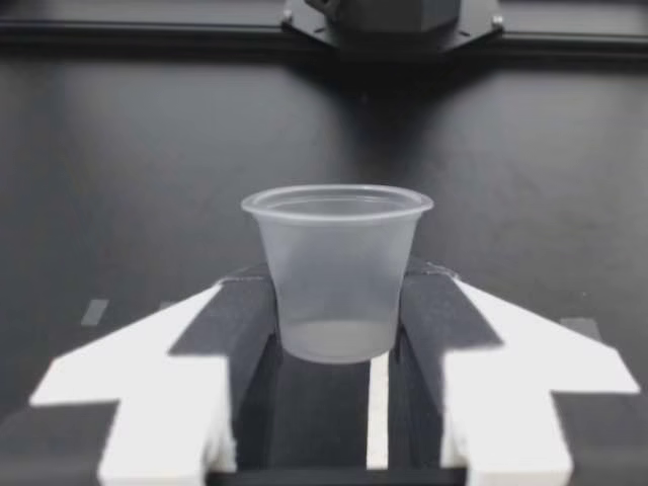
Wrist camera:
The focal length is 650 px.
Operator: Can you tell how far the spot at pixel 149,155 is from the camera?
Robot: 467 mm
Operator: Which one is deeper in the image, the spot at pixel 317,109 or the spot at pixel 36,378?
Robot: the spot at pixel 317,109
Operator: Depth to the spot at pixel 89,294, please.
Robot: 362 mm
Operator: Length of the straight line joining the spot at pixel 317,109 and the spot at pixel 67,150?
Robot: 190 mm
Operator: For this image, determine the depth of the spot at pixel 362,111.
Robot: 509 mm
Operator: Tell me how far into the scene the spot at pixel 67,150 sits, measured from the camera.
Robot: 474 mm
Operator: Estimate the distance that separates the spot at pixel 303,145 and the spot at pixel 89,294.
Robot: 188 mm
